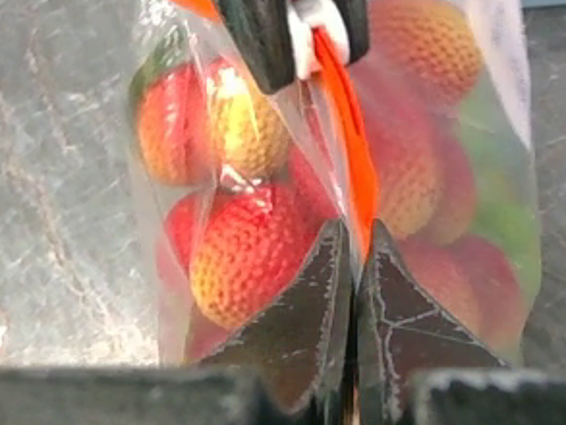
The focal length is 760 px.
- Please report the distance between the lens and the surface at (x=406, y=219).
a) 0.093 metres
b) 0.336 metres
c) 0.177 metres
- c)
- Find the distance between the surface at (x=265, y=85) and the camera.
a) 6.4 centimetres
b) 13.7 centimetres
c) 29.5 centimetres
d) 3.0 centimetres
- b)
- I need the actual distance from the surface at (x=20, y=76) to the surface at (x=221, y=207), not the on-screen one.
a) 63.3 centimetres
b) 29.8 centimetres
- b)
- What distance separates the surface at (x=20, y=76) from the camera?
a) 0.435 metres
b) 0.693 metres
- a)
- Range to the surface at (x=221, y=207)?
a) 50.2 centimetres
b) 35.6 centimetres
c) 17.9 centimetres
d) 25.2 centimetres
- c)
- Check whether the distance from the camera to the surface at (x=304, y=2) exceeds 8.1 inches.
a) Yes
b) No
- b)
